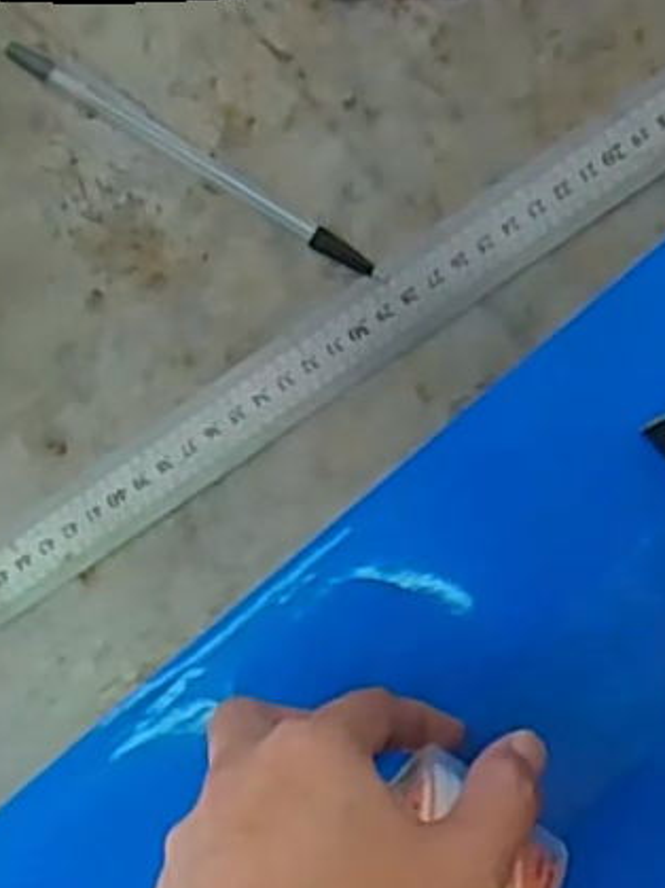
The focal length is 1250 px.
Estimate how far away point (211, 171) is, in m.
0.408
